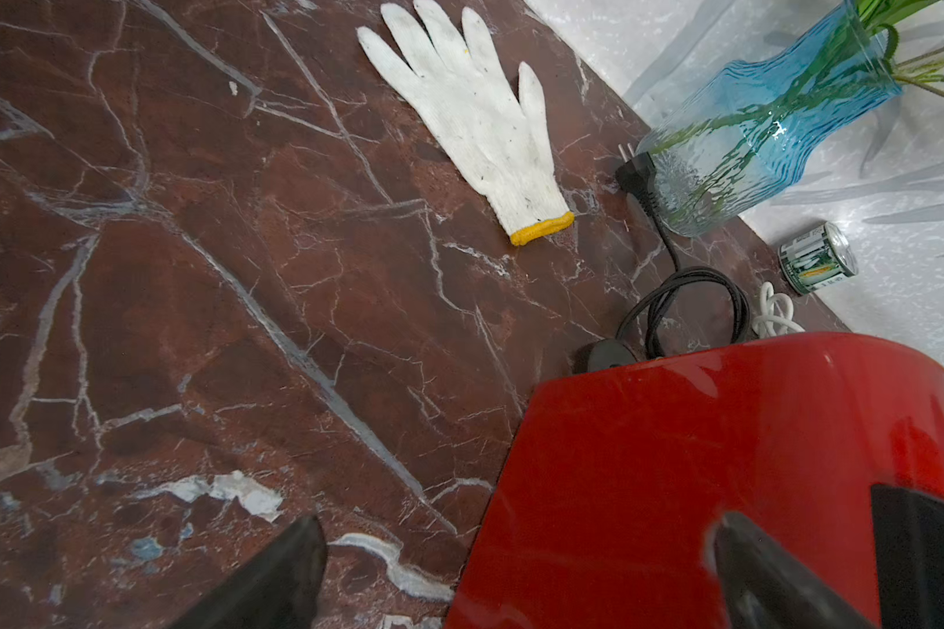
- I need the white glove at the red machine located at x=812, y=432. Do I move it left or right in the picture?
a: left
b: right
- b
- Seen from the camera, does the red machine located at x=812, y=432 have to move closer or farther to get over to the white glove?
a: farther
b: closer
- a
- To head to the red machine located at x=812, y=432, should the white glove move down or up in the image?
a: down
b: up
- a
